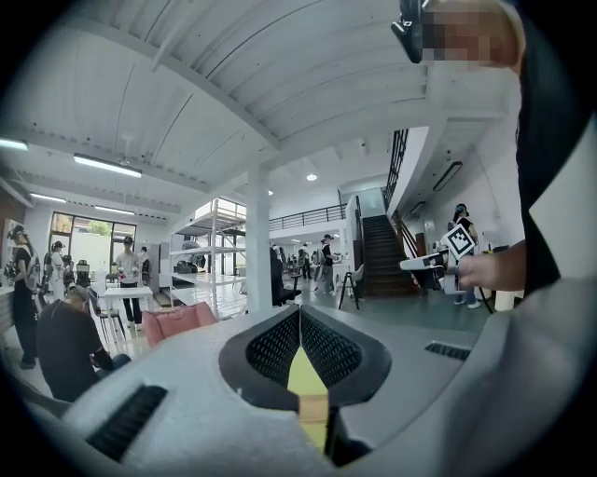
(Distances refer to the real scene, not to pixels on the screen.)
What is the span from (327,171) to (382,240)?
5.07 meters

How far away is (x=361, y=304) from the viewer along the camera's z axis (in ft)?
8.32

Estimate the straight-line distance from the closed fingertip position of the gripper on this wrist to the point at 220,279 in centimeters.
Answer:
204.2

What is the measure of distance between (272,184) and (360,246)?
21.058ft

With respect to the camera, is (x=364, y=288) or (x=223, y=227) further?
(x=364, y=288)

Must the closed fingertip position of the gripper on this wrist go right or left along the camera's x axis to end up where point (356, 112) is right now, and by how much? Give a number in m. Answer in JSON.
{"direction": "right", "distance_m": 0.695}

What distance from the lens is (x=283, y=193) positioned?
8746 mm

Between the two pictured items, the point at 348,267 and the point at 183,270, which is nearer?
the point at 183,270

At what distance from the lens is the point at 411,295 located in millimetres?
2425

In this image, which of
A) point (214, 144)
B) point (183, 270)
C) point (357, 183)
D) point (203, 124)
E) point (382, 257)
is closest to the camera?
point (203, 124)

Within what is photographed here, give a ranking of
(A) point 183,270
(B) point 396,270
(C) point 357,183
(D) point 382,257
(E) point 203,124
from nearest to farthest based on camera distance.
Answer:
(E) point 203,124
(A) point 183,270
(B) point 396,270
(D) point 382,257
(C) point 357,183

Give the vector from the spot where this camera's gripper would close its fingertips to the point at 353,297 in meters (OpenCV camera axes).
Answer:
(1.267, 1.388, 2.884)

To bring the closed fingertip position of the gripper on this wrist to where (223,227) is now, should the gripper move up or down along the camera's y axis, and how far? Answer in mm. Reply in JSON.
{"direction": "up", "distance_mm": 204}

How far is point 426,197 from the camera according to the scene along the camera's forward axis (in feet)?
11.82

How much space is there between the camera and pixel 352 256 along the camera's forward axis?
3.08m

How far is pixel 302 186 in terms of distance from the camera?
8251 mm

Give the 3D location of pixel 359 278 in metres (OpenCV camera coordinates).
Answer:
(1.166, 0.805, 2.488)

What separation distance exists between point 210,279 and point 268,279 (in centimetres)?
81.3

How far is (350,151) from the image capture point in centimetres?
629.5

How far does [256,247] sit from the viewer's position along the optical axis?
1.72 meters

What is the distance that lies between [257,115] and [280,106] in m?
0.30

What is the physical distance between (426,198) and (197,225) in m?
6.29

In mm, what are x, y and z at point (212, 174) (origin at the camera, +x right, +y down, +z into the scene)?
(-1690, -1209, 2384)

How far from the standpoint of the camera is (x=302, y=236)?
7612 mm

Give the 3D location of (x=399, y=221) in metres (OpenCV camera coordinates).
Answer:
(3.373, -0.490, 4.073)

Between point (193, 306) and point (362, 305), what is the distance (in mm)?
2771

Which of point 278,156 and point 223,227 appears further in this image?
point 223,227
